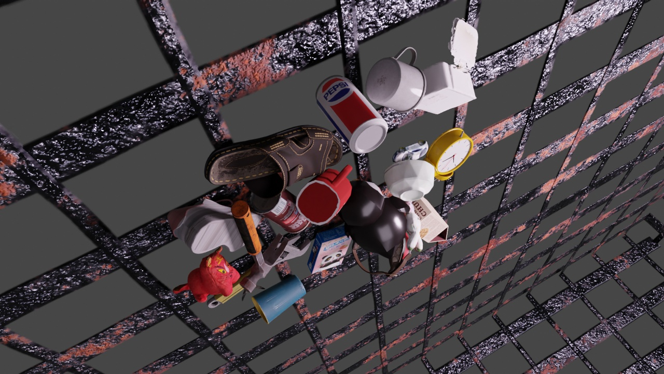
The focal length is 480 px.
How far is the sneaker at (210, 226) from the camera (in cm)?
86.5
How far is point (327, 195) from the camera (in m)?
0.88
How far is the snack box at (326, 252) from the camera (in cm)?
117.7
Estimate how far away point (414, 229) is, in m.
1.09
